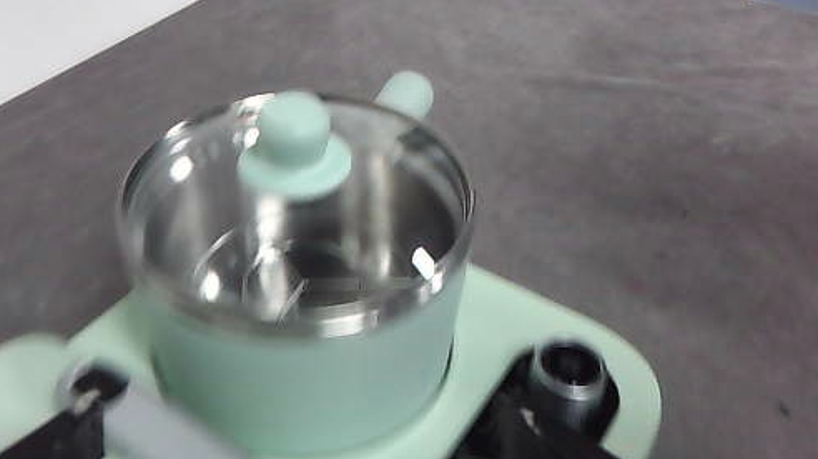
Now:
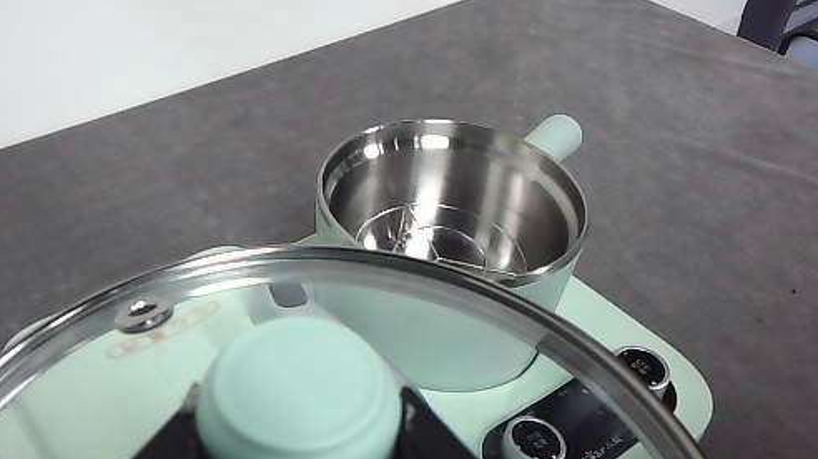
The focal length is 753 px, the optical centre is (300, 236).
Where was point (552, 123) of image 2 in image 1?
[397, 83]
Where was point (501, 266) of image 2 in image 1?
[381, 276]
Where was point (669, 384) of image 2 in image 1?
[607, 381]
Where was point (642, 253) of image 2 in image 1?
[521, 208]
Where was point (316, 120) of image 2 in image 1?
[124, 134]
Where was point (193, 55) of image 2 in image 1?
out of view
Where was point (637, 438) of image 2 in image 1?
moved
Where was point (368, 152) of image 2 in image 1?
[180, 170]
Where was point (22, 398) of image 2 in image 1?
out of view
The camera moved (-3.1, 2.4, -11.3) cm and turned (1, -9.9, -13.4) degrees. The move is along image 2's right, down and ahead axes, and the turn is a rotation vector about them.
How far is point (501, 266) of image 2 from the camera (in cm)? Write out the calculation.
Match in image 1: (381, 276)
Lens distortion: small
With the camera's turn undone = (381, 276) rotated by (-1, 9.9, 13.4) degrees = (502, 324)
Shift in y = 324 - 266 = 58 px
Pixels from centre = 324 - 236 = 88 px
Depth = (focal length × move down - pixels from centre × move ahead) / shift = (753 × 2.4 - 88 × (-11.3)) / 58 = (1807.2 - (-994.4)) / 58 = 2801.6 / 58 = 48.3 cm
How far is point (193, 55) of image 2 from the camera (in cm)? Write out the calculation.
Match in image 1: out of view, so can't triangulate
Estimated depth ≈ 79.0 cm
